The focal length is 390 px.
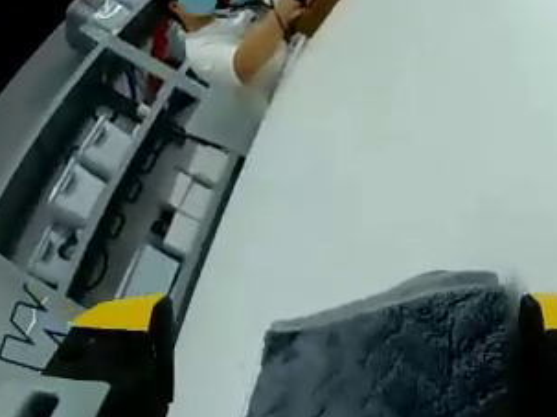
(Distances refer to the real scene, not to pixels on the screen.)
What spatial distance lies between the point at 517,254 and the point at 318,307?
179mm

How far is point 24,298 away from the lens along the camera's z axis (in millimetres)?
2120

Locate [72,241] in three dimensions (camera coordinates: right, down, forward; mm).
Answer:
(-1103, 224, 1879)

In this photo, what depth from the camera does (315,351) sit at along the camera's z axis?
204 mm

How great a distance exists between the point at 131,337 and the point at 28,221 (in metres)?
2.728

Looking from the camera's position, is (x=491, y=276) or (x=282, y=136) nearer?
(x=491, y=276)

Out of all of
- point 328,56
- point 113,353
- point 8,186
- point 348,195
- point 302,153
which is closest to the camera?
point 113,353

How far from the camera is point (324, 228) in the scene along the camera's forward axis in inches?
13.87

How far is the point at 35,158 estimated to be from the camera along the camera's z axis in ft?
6.700

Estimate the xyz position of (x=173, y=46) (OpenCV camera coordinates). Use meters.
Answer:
(-0.841, -1.194, 2.732)

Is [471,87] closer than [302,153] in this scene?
Yes

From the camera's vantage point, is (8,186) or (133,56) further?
(133,56)

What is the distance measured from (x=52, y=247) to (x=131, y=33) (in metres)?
1.630

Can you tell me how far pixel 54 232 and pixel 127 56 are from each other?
3.900 feet

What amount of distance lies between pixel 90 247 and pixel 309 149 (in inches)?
92.10

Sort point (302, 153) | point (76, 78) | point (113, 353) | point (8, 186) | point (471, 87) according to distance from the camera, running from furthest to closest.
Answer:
point (76, 78) > point (8, 186) > point (302, 153) > point (471, 87) > point (113, 353)

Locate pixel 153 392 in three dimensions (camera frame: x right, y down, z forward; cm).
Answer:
(-3.0, 4.4, 8.2)

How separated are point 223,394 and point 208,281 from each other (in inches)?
17.53

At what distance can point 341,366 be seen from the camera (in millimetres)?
173

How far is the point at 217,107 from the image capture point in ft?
5.509

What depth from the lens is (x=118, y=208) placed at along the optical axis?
257.9cm

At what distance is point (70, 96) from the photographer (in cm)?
213.4

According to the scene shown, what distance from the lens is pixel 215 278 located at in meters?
0.775
